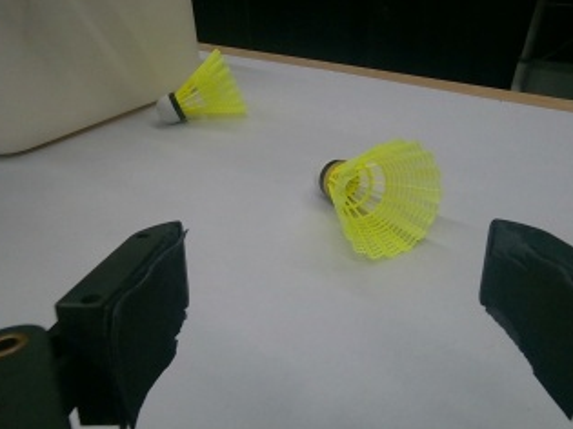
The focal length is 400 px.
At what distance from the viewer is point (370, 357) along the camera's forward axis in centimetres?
16.7

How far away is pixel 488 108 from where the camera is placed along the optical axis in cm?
38.4

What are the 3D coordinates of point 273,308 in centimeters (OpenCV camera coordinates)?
(-0.6, 4.5, 19.2)

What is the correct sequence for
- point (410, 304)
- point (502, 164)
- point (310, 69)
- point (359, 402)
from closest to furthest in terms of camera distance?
1. point (359, 402)
2. point (410, 304)
3. point (502, 164)
4. point (310, 69)

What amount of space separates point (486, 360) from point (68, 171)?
31.5 centimetres

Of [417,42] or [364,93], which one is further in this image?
[417,42]

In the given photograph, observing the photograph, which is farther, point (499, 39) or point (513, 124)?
point (499, 39)

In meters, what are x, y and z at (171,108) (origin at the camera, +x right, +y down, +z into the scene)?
(-0.107, -0.099, 0.374)

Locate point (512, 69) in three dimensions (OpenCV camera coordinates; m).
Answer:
(0.856, -0.549, 1.462)

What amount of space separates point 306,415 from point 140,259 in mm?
103

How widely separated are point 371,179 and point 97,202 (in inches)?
7.37

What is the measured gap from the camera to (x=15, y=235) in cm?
25.2

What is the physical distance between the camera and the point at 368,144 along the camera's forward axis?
331 millimetres

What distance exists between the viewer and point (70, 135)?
1.229 ft

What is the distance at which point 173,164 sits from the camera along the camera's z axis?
0.318 metres

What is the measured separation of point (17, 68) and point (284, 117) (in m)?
0.221

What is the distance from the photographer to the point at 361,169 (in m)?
0.238

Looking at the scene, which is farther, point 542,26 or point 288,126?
point 542,26

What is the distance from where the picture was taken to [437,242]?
225 millimetres

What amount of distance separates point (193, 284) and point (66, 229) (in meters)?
0.105

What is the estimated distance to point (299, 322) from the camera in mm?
184

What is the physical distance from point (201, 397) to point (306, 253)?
9.4 centimetres

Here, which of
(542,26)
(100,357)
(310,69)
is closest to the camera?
(100,357)
